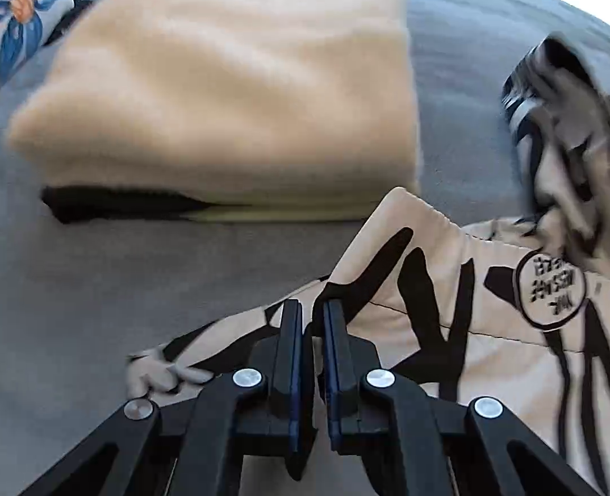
Give me the depth of point [479, 128].
Answer: 25.2 centimetres.
i need the depth for point [83, 96]
Answer: 15.4 centimetres.
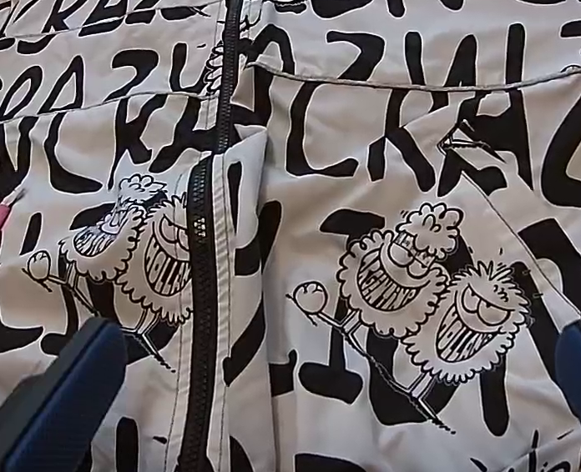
Give me the depth of point [211, 410].
Answer: 17.4 centimetres.
i need the depth for point [574, 28]
Answer: 22.9 centimetres.
